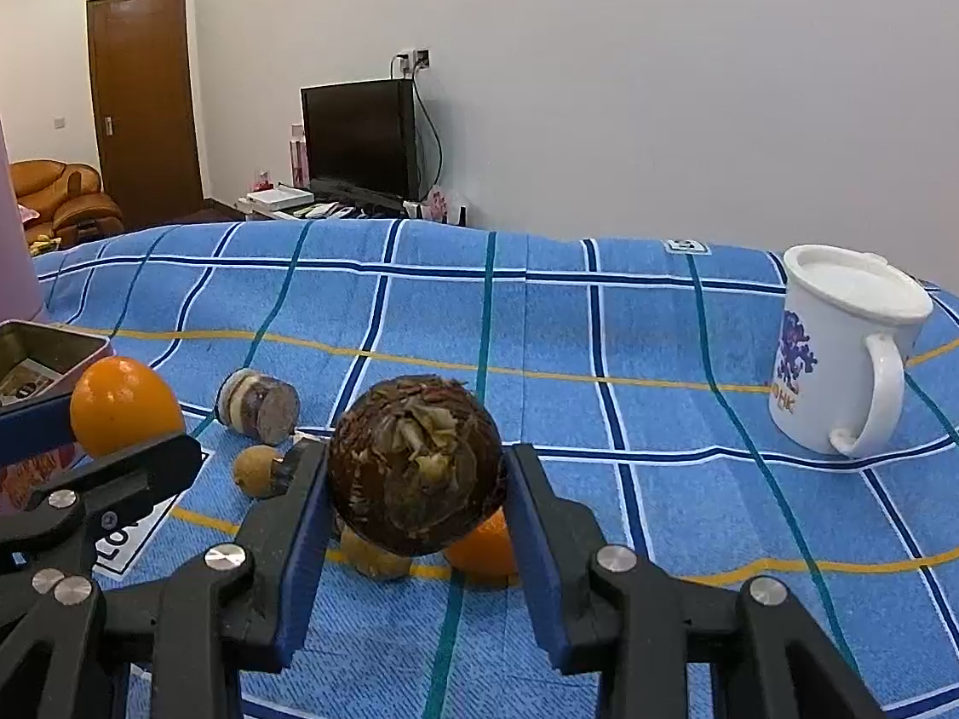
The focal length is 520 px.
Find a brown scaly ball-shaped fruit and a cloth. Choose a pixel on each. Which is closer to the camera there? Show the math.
Brown scaly ball-shaped fruit: at (416, 457), depth ~ 9.9 cm
Cloth: at (596, 348), depth ~ 33.3 cm
Depths: 9.9 < 33.3
Closer to the camera: brown scaly ball-shaped fruit
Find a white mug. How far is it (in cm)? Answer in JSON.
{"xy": [857, 314], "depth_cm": 18.7}
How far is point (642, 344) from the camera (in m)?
0.33
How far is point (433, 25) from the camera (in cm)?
164.5
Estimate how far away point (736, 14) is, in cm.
87.8
